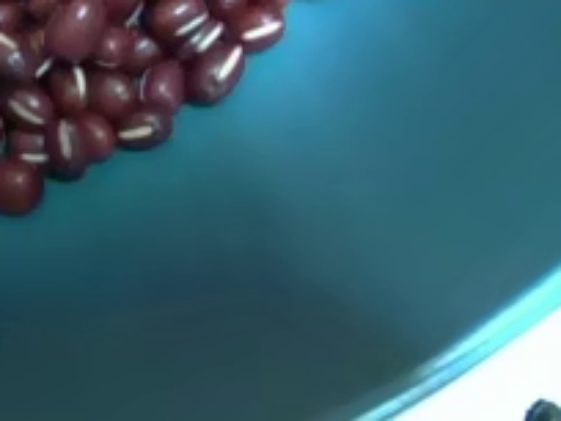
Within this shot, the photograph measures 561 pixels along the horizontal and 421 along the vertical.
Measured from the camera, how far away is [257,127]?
106 millimetres

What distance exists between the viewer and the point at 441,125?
8.7 cm

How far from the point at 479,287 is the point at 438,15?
4.3 cm

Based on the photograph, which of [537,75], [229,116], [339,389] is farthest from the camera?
[229,116]

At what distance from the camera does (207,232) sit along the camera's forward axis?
0.299 ft

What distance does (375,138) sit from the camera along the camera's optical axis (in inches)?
3.61

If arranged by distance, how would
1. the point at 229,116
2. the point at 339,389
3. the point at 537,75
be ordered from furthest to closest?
the point at 229,116 → the point at 537,75 → the point at 339,389

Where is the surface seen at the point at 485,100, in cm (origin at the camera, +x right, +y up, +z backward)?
(1.8, 1.0, -8.5)

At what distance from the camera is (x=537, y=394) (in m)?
0.16

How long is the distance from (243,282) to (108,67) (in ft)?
0.13

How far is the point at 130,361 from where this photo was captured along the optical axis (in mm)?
72

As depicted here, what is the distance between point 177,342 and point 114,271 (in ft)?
0.06

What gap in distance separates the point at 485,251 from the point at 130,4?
0.183 feet

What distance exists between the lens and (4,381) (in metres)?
0.07

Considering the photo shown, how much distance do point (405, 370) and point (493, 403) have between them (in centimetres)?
10.6

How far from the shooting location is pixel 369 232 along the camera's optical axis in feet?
0.26

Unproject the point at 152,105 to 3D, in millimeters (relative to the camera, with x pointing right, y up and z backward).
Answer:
(-16, 13, -109)

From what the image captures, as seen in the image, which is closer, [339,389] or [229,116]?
[339,389]

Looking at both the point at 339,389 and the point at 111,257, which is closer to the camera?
the point at 339,389

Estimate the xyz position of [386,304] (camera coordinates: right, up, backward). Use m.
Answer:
(0.007, -0.007, -0.069)

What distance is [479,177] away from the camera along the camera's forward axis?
0.08 metres

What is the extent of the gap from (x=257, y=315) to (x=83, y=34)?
4.5 cm
